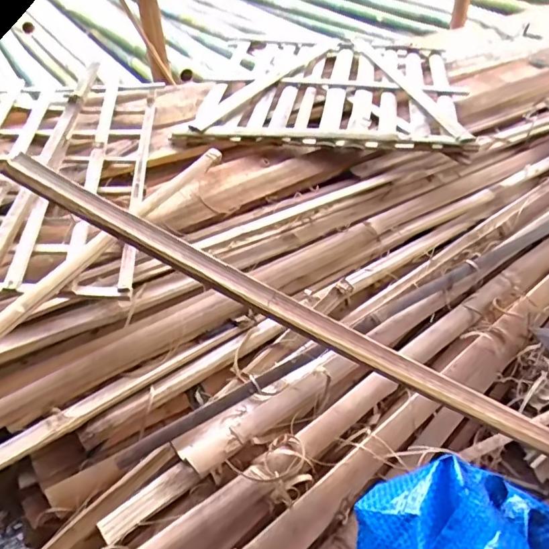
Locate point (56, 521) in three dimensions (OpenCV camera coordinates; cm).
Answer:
(-22.6, 25.5, 53.1)

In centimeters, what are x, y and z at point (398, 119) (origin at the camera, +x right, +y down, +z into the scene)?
(21.3, -26.7, 88.2)

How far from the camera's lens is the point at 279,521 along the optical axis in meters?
0.512

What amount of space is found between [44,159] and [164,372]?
1.247 ft

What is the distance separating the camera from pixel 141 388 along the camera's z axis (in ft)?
1.913

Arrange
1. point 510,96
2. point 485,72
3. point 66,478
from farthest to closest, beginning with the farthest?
1. point 485,72
2. point 510,96
3. point 66,478

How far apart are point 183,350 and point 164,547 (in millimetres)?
220

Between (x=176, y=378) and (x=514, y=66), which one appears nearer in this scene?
(x=176, y=378)

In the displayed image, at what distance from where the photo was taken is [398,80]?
97.7cm

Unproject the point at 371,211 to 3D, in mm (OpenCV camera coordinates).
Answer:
(147, -96, 777)

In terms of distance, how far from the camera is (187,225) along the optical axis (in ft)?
2.363

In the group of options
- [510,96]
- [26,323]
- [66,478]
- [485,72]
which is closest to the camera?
[66,478]

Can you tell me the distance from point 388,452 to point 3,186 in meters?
0.612

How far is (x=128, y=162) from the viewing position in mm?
798

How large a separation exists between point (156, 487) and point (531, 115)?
88.4 cm

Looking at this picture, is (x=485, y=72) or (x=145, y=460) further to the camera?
(x=485, y=72)

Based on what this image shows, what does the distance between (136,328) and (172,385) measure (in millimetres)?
87

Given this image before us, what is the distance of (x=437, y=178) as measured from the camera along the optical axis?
83.8cm

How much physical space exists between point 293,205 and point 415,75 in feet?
1.559

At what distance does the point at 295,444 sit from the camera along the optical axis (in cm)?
54.7

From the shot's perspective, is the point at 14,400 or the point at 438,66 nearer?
the point at 14,400

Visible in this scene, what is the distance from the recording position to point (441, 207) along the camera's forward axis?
799mm

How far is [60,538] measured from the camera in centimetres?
51.1
